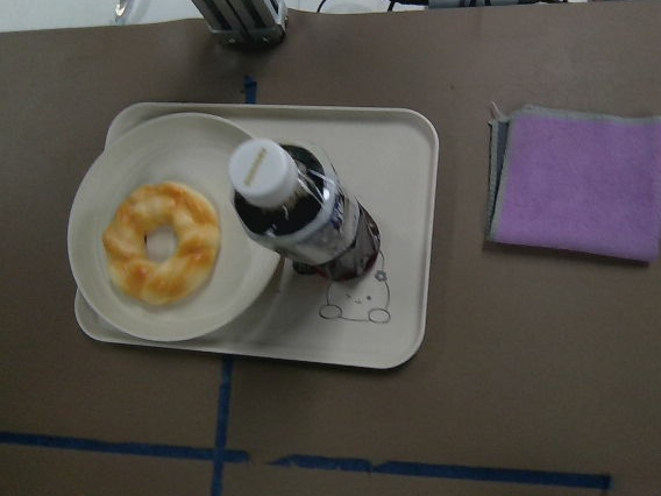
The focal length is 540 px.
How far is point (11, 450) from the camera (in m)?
0.468
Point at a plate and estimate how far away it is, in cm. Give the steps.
Location: (187, 149)
Edge pixels: (142, 124), (193, 337)
Size in pixels = sqrt((193 - 142)^2 + (337 - 124)^2) = 219 px
Real size ≈ 19.6 cm
Distance from the camera = focal length * real size / size in pixels = 540 * 19.6 / 219 = 48.3 cm
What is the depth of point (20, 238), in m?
0.508
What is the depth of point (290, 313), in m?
0.455
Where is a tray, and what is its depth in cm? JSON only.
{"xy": [363, 321], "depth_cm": 44.6}
